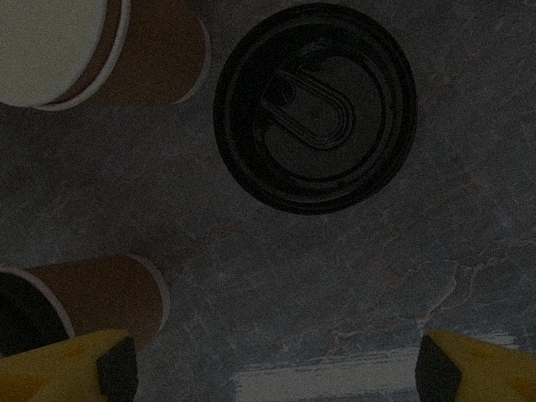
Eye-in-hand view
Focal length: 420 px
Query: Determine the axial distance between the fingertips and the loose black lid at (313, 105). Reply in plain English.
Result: 0.123 meters from the fingertips.
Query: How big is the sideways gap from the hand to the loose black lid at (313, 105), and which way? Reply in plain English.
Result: My estimate is 0.018 meters right.
